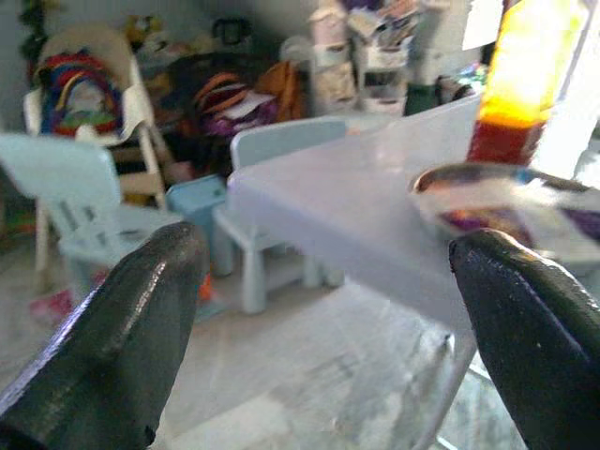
Give me the depth of the spot at pixel [488, 276]. (in mm) Roughly is fine. Answer in a sentence.
The spot at pixel [488, 276] sits about 81 mm away.
Is the spot at pixel [323, 229] located more distant from the camera compared to the spot at pixel [526, 119]? Answer yes or no.
no
Which is farther from the spot the photo was taken from, the spot at pixel [543, 36] or the spot at pixel [404, 377]? Answer in a sentence.
That's the spot at pixel [404, 377].
Estimate how far from the lens the spot at pixel [544, 90] is. (in mm) Roughly is fine. Answer in a sentence.
The spot at pixel [544, 90] sits about 344 mm away.
Give me the depth of the spot at pixel [113, 211]. (in mm) Roughly is fine. Tell me briefly.
Looks like 1055 mm.
